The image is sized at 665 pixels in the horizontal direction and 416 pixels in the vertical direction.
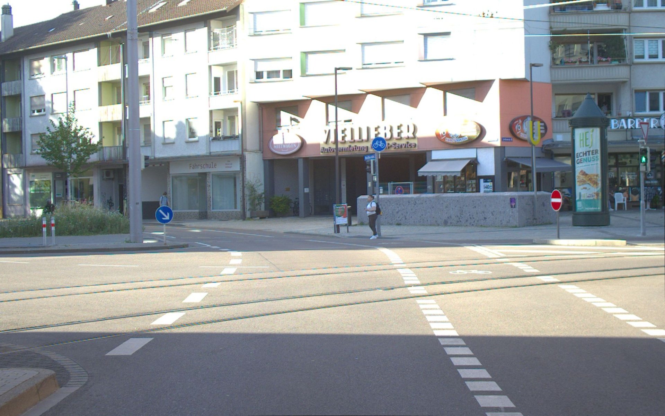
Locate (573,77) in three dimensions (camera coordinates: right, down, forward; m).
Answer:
(12.74, -6.55, 62.19)

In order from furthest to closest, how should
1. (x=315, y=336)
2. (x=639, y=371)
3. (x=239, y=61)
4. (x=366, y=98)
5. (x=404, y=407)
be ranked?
(x=239, y=61)
(x=366, y=98)
(x=315, y=336)
(x=639, y=371)
(x=404, y=407)

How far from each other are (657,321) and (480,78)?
46.7 meters

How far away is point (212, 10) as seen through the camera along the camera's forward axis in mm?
73015

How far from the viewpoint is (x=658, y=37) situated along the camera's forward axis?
62870mm

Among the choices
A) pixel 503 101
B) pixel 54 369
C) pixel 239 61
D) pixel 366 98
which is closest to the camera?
pixel 54 369

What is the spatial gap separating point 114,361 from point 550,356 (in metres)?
4.10

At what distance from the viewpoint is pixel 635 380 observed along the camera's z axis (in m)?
9.83

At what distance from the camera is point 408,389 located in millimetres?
9443

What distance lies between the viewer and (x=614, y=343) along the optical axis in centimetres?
1216

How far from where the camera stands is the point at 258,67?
236ft

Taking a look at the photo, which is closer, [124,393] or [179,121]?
[124,393]

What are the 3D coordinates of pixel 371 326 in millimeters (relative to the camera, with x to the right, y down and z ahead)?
(467, 1388, 13544)

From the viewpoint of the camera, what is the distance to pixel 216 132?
244 ft

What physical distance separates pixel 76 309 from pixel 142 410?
7721mm

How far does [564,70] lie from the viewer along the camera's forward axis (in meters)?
62.2

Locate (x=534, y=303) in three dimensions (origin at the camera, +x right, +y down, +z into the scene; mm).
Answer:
(2743, 1336, 15947)

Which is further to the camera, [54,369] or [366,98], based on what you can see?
[366,98]

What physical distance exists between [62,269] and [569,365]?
51.0 feet

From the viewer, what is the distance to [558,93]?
203 feet

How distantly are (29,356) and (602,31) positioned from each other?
186 feet

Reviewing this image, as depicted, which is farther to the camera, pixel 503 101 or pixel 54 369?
pixel 503 101

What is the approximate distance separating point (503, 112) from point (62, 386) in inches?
2043
